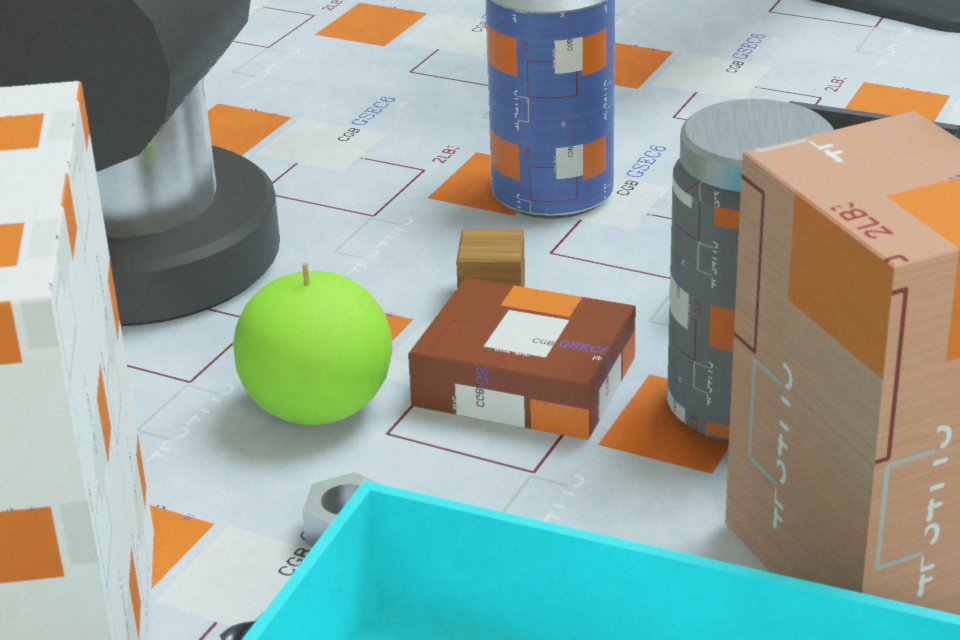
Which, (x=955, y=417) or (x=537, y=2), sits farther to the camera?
(x=537, y=2)

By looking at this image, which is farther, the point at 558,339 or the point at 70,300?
the point at 558,339

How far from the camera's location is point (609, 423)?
79.8 centimetres

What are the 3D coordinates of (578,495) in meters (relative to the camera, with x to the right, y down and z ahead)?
(0.041, 0.073, 0.754)

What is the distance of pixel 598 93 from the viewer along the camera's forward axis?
36.57 inches

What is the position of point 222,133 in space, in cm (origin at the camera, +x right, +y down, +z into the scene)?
(-15.1, -10.9, 106.3)

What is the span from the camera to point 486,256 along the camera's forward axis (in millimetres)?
866

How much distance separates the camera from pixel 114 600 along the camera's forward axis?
1.938 feet

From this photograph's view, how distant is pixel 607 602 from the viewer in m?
0.65

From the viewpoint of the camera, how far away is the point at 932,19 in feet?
3.79

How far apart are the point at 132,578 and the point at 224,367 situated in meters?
0.21

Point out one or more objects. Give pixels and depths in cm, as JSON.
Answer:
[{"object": "box", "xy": [523, 357], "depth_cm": 79.2}]

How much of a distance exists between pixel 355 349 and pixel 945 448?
0.854 ft

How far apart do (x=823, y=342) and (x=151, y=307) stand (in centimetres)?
37.1

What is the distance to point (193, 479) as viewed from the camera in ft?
2.54

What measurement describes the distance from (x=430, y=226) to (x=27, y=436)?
44.6 centimetres

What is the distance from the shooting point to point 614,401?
81.2cm

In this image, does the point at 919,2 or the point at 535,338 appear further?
the point at 919,2
